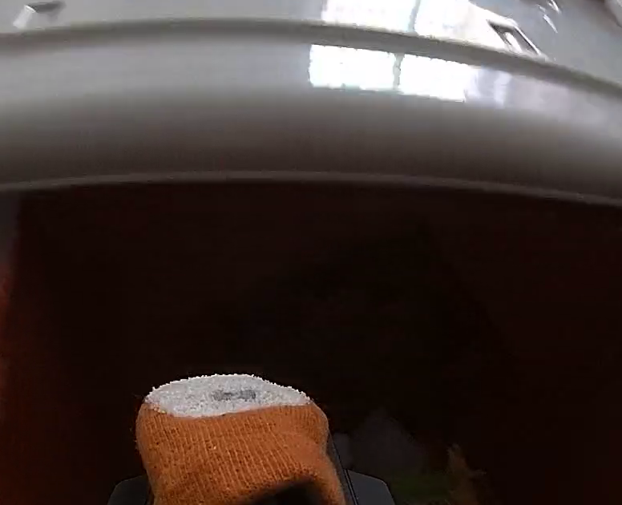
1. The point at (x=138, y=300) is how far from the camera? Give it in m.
0.242 m
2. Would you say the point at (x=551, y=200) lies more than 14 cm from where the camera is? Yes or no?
yes
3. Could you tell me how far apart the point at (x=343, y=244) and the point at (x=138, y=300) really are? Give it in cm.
10.8 cm
